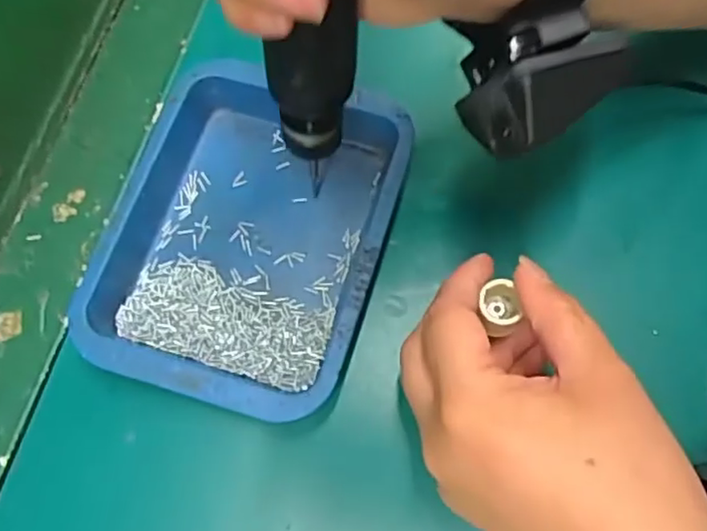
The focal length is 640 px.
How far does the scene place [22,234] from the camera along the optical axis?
31.7cm

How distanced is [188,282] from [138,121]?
0.323 ft

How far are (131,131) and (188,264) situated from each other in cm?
8.5

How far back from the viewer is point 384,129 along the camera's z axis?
0.319 m

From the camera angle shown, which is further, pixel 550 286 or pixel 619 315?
pixel 619 315

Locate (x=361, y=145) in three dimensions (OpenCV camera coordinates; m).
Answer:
(0.004, -0.060, 0.322)

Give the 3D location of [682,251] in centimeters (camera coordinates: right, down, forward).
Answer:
(15.6, -0.7, 30.5)

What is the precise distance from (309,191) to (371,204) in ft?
0.102

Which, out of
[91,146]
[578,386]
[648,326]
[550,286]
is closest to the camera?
[578,386]

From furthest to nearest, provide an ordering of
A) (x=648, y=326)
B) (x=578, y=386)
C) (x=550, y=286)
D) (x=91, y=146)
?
1. (x=91, y=146)
2. (x=648, y=326)
3. (x=550, y=286)
4. (x=578, y=386)

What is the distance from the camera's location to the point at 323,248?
30.5cm

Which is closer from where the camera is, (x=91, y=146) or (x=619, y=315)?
(x=619, y=315)

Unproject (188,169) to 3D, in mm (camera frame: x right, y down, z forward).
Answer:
(-82, -48, 320)

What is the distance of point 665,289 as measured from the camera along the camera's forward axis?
0.298 metres

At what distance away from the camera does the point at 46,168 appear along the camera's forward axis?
33.1cm

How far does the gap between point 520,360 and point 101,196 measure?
216mm

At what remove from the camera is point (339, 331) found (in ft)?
0.879

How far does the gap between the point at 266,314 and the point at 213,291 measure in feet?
0.090

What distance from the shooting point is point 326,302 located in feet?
0.963

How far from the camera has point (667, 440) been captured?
0.203 meters

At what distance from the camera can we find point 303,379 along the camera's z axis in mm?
274

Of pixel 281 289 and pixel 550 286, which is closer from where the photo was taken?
pixel 550 286

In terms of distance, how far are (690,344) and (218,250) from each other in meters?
0.218
